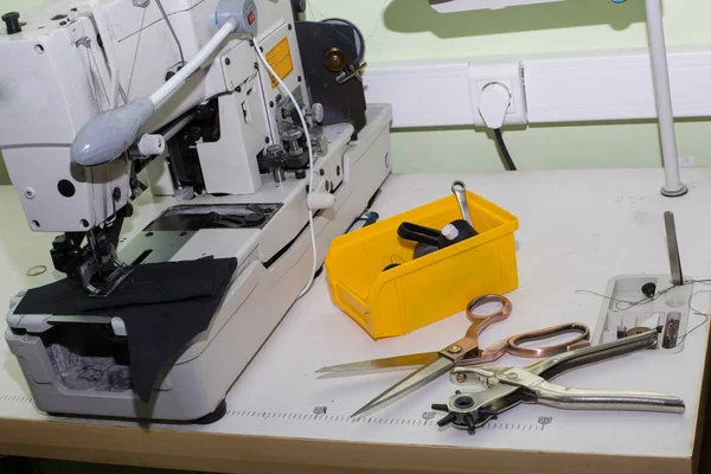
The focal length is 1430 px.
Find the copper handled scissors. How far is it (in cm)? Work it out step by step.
Location: (463, 352)
Edge pixels: (319, 371), (587, 326)
Span in pixels = √((587 - 319)² + (371 - 326)²) = 272 px
Real span ≈ 25.8 cm
Distance = focal length · real span / span in pixels = 1430 · 25.8 / 272 = 135.6 cm
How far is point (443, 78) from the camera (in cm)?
177.0
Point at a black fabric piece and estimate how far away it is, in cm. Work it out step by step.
Location: (146, 308)
Edge pixels: (18, 313), (219, 303)
Span in pixels = √((219 - 18)² + (313 - 303)²) = 201 px
Real span ≈ 18.6 cm
Distance = focal length · real span / span in pixels = 1430 · 18.6 / 201 = 132.3 cm
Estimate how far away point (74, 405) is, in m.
1.368
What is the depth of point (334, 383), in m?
1.372
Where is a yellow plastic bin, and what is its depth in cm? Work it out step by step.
Location: (421, 275)
Edge pixels: (331, 294), (513, 242)
Span in pixels = √((513 - 331)² + (294 - 242)²) = 189 px
Real span ≈ 19.3 cm
Distance = focal length · real span / span in pixels = 1430 · 19.3 / 189 = 146.0 cm
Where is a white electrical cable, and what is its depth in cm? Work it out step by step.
Location: (309, 157)
Edge pixels: (255, 38), (312, 284)
Span in pixels = √((312 - 255)² + (284 - 38)²) = 253 px
Real span ≈ 27.5 cm
Distance = focal length · real span / span in pixels = 1430 · 27.5 / 253 = 155.4 cm
